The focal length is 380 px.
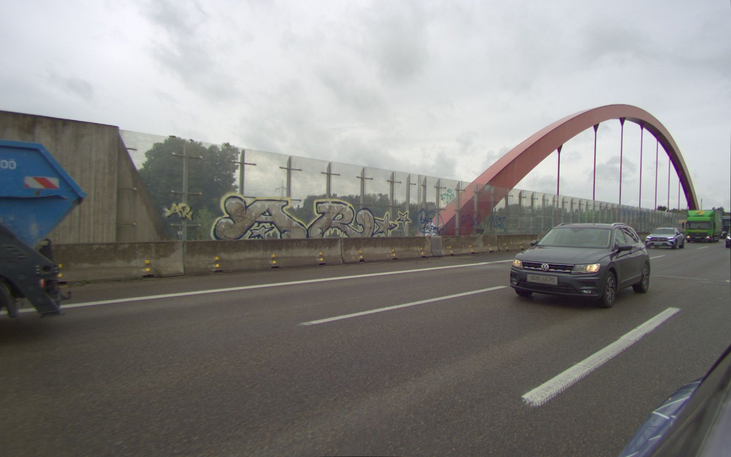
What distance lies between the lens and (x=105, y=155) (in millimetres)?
11092

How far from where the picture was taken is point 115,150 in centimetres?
1125

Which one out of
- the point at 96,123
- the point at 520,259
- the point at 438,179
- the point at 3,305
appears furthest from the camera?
the point at 438,179

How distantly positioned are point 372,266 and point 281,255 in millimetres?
3417

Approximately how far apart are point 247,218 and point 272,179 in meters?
1.75

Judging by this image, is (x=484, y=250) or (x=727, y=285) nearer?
(x=727, y=285)

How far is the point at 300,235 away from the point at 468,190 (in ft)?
46.6

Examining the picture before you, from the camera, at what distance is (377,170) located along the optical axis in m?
18.3

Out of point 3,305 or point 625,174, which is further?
point 625,174

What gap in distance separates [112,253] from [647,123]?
67.3m

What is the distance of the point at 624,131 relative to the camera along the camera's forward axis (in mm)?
48249

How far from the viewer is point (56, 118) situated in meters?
10.4

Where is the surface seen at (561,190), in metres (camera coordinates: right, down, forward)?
(18.83, -3.07, 35.37)

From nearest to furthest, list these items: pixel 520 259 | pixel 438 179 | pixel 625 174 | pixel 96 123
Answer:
pixel 520 259, pixel 96 123, pixel 438 179, pixel 625 174

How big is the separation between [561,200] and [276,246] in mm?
31041

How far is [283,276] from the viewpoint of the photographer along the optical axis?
1109 cm

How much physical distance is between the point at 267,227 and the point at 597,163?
4095 cm

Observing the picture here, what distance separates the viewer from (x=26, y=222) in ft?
16.3

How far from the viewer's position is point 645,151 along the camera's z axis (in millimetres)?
54814

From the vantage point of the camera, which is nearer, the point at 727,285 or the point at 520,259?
the point at 520,259

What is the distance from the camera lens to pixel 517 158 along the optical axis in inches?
1117

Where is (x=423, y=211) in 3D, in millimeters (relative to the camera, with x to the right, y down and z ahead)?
(3401, -660, 20314)

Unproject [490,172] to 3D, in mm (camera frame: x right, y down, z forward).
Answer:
(9293, -3543, 27077)
